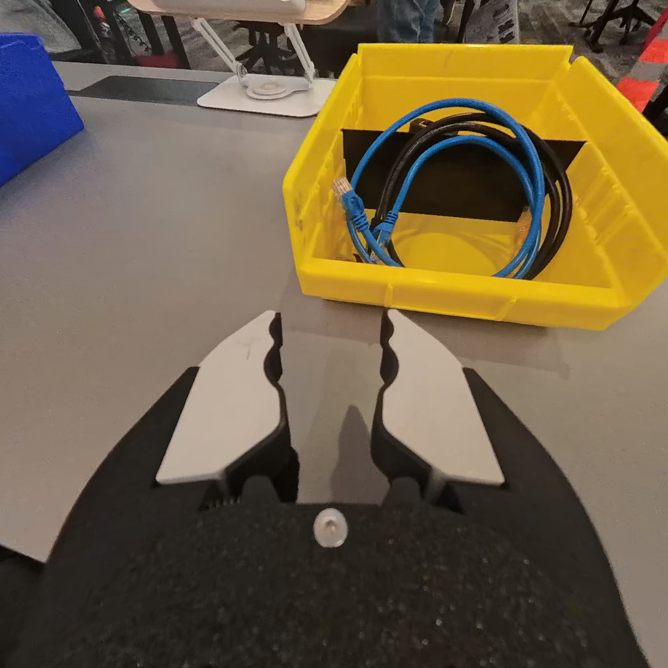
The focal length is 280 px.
Along the viewing direction, how far away is the surface at x=264, y=7?
=> Approx. 34.4 centimeters.
Along the viewing direction, how far away is the surface at x=91, y=117?
=> Approx. 47.2 centimeters.
Along the viewing direction, how far away is the surface at x=530, y=136?
=> Approx. 22.0 centimeters.
Along the viewing direction, how far away is the surface at x=383, y=109?
=> Approx. 34.2 centimeters.
Along the viewing direction, how far away is the surface at x=621, y=123?
=> Approx. 19.2 centimeters.
Along the viewing direction, how far away is the surface at x=150, y=367?
=> Approx. 21.0 centimeters.
